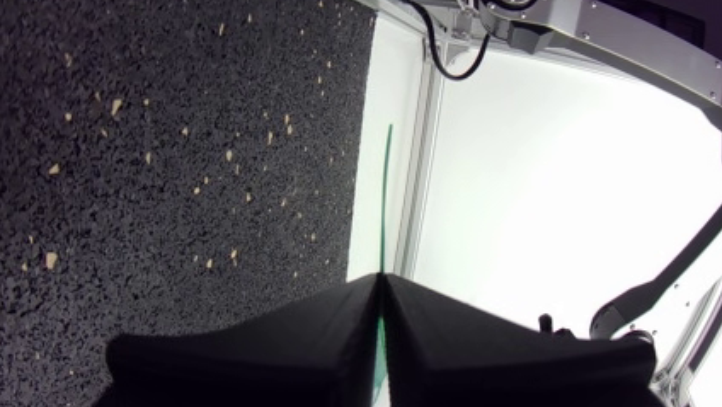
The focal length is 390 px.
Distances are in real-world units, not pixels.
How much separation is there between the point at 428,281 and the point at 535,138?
1.269 feet

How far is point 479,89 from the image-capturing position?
2.242 feet

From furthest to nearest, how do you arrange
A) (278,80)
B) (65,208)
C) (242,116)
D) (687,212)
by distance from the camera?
(687,212)
(278,80)
(242,116)
(65,208)

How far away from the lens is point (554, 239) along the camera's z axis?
0.718 m

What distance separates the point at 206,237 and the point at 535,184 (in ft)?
2.187

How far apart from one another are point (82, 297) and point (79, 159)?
50 millimetres

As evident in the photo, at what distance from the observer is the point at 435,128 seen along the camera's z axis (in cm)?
70.4

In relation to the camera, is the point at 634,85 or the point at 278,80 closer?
the point at 278,80

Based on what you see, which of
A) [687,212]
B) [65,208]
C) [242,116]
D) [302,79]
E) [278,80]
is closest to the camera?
[65,208]

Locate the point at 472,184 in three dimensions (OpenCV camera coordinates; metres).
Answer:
(0.220, -0.036, 0.745)

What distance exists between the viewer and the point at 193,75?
148 mm

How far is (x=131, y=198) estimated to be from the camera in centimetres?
13.1

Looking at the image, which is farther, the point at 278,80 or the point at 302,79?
the point at 302,79

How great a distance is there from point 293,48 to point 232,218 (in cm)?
10.7

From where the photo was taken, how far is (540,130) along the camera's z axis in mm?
666

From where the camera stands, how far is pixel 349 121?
0.338 meters

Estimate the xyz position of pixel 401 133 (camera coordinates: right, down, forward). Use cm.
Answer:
(6.4, -11.2, 61.5)

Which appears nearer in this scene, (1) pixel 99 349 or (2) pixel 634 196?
(1) pixel 99 349

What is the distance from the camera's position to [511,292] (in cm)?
78.5

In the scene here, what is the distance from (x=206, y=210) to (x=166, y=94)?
6.3 centimetres

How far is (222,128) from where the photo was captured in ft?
0.580

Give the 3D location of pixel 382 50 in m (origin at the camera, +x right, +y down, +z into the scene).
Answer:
(0.023, -0.177, 0.423)

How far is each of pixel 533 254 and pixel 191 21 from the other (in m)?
0.765
